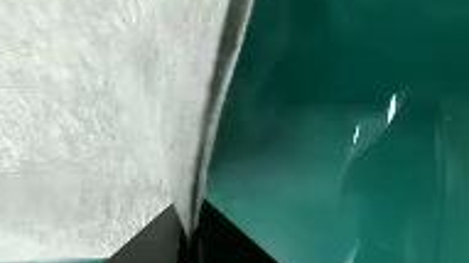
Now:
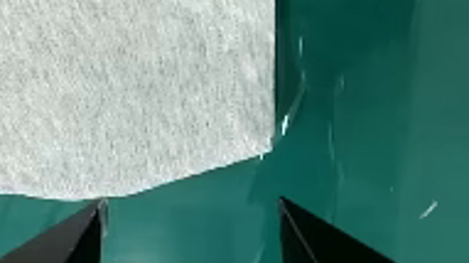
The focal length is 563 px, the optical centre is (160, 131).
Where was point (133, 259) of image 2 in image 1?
hidden
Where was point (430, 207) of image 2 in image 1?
out of view
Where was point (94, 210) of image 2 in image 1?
on the gripper
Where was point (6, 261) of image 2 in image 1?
on the gripper
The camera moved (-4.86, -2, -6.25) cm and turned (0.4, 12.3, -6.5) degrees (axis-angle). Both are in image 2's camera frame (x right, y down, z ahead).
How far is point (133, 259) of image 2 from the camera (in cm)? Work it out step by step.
In image 1: hidden, so can't triangulate
Depth ≈ 27.5 cm
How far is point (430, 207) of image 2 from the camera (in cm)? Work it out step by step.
In image 1: out of view, so can't triangulate
Depth ≈ 23.2 cm
